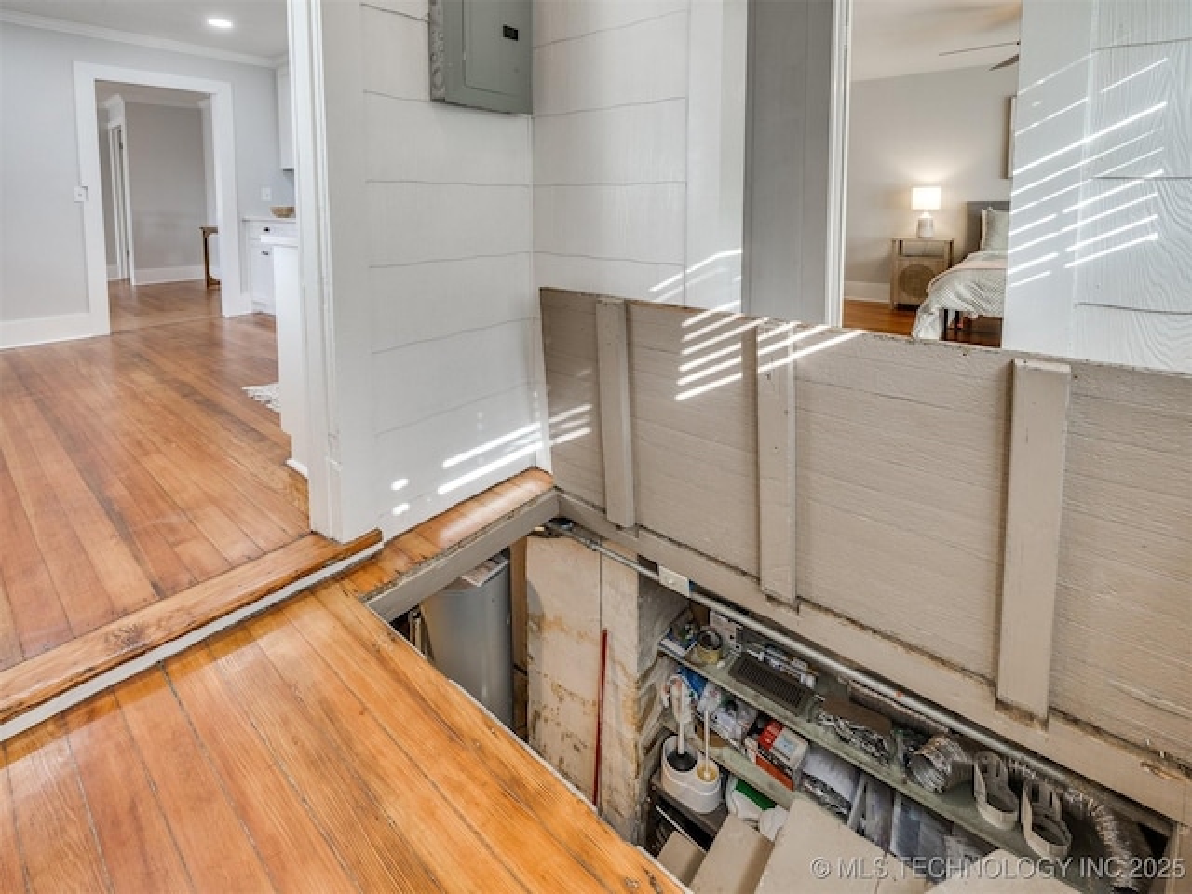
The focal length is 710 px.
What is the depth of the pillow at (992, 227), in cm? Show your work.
Endpoints: (996, 209), (993, 252)
Actual size ≈ 38.4 cm
Apparent size = √((996 - 993)² + (252 - 209)²) = 43 px
Distance from the camera = focal length × actual size / apparent size = 710 × 38.4 / 43 = 634.0 cm
